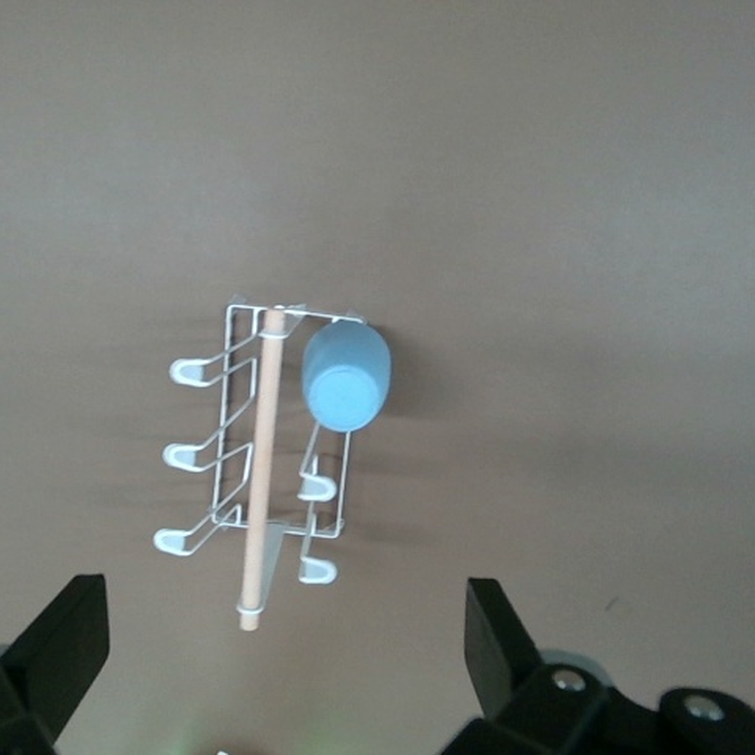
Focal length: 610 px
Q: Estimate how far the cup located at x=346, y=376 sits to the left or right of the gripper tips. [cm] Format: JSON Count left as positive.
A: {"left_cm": -2.6}
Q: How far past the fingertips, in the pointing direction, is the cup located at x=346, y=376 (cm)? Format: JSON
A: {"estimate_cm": 28.4}
